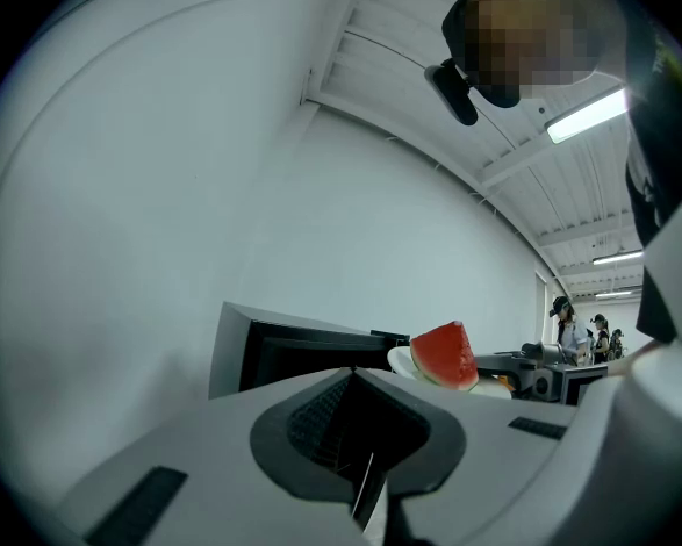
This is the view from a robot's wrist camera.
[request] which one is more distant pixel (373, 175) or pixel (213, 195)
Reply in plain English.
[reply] Pixel (373, 175) sits farther back.
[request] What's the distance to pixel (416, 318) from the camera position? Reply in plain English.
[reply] Roughly 1.20 m.
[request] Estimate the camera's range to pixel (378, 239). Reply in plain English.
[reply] Depth: 1.20 m.
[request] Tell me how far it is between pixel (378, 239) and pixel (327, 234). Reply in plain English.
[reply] 0.36 m or so.
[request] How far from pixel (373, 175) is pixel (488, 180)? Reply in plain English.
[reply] It comes to 1.33 m.
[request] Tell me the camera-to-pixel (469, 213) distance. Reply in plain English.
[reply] Its depth is about 1.58 m.
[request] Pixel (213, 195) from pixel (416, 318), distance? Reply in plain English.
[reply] Straight line: 1.40 m.
